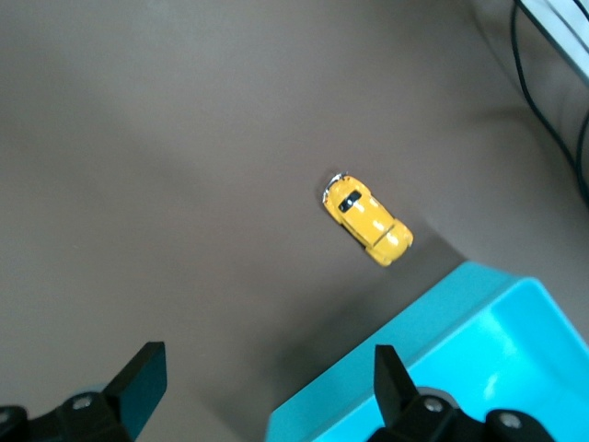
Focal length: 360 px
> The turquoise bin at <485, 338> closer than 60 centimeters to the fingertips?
yep
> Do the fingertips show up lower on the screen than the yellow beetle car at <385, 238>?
yep
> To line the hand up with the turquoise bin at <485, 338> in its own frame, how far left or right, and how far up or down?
23.8 centimeters right / 10.8 centimeters down
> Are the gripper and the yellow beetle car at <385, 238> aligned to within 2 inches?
nope
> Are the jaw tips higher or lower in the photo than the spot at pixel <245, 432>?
higher
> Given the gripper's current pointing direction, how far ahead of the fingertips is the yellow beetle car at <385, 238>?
20.7 centimeters
